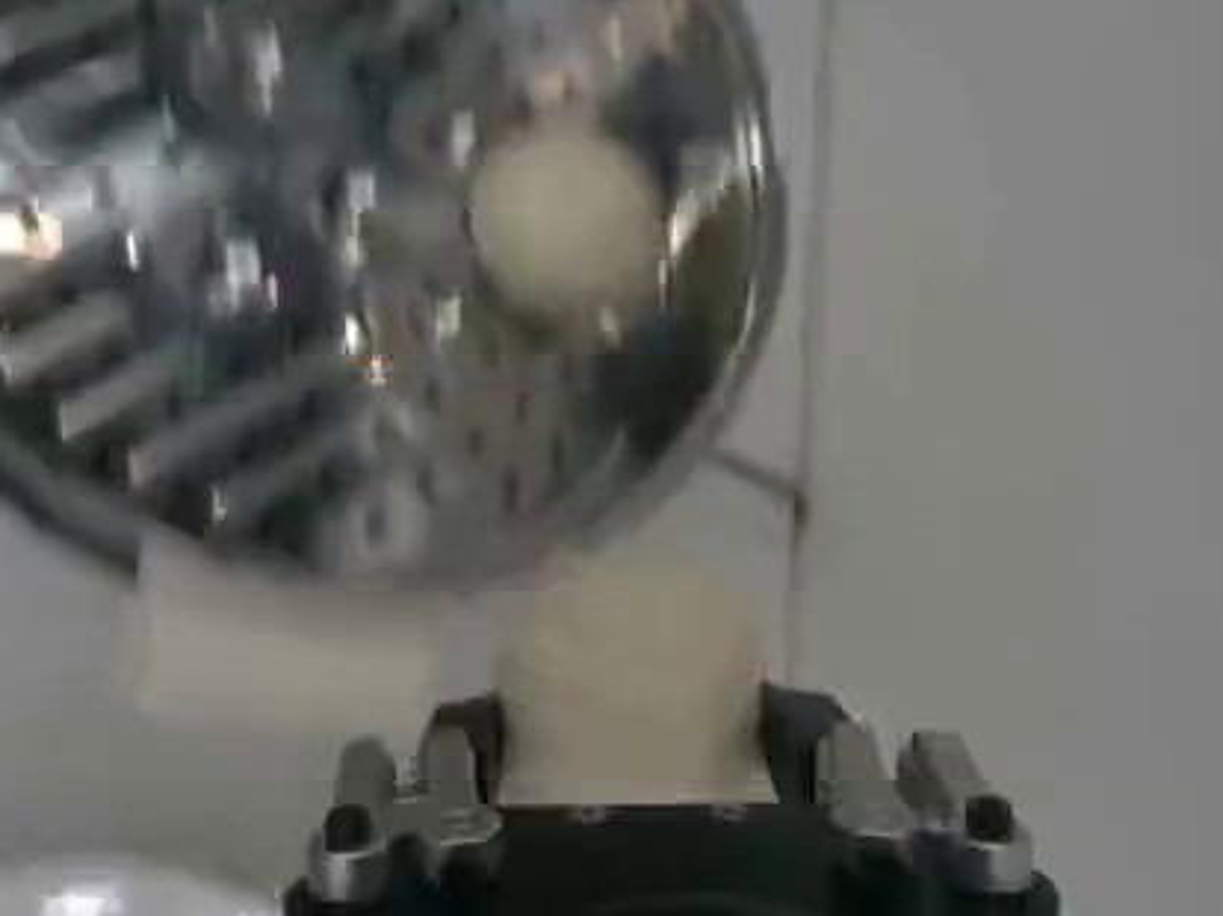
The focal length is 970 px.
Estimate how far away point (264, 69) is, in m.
0.34
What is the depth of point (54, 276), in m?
0.30
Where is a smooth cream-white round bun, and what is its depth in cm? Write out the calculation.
Position in the image: (565, 196)
Edges: (551, 127), (582, 313)
Size in the image = √((582 − 551)² + (313 − 127)²) = 189 px
Real size ≈ 6.9 cm
Distance from the camera = focal length × real size ÷ size in the image = 970 × 6.9 ÷ 189 = 35.4 cm
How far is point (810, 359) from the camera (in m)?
0.62
